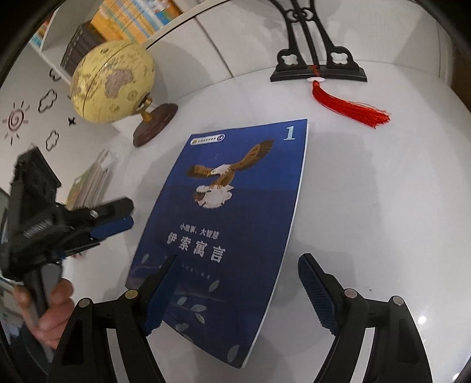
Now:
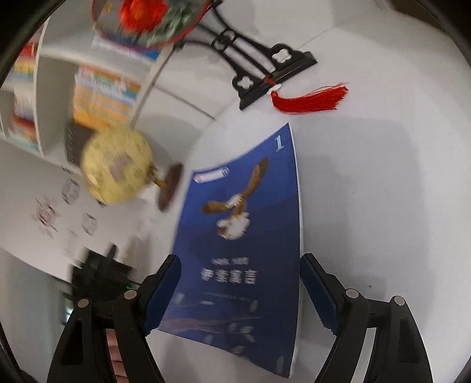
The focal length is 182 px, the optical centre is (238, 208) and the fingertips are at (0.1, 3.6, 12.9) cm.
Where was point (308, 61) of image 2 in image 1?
[359, 76]
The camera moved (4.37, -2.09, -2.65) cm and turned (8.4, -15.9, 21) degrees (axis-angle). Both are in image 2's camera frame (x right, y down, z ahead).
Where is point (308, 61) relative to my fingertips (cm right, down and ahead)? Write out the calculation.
In image 1: (359, 76)
Lens distortion: too large to triangulate
Depth by eye ≈ 17.5 cm
Right of the camera ≈ 9.7 cm
Down from the camera ≈ -20.4 cm
Offset = (right, down, depth) − fingertips = (9.7, -20.4, 17.5) − (0.1, 3.6, 12.9) = (9.6, -24.0, 4.6) cm
If I closed now, would that point be between the fingertips? no
